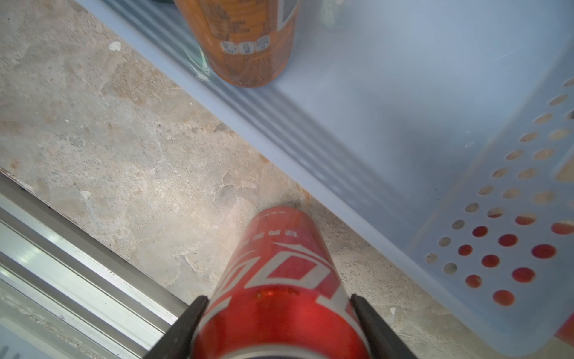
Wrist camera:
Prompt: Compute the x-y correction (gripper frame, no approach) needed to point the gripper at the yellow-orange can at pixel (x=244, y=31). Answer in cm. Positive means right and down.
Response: -1.7, -10.6

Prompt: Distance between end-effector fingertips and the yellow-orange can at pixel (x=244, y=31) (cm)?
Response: 11.8

